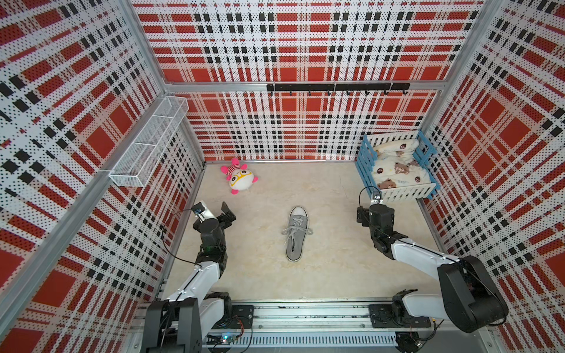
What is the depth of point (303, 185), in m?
1.13
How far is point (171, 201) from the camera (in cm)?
99.6
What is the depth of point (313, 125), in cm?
111.4
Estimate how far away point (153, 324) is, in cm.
40.9
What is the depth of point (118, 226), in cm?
69.3
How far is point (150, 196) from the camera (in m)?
0.85
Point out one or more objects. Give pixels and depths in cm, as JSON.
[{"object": "white wire mesh basket", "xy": [131, 171], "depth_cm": 69.0}, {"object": "white pink plush toy", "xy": [239, 177], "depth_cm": 106.4}, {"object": "white printed cloth bundle", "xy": [395, 165], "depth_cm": 105.9}]
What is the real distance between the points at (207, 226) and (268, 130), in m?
0.65
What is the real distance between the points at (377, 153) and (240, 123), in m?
0.72
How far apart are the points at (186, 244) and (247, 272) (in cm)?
30.4
